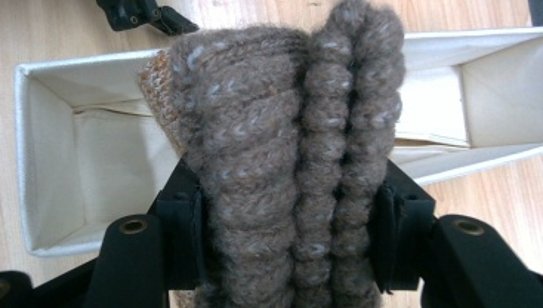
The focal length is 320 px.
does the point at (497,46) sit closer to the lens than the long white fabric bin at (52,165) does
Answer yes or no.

no

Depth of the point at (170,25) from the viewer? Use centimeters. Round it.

24 cm

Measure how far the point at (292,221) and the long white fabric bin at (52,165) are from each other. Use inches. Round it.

7 in

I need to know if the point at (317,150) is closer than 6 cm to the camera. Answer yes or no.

no

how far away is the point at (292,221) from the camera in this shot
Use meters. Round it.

0.08 m

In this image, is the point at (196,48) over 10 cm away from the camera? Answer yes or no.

no

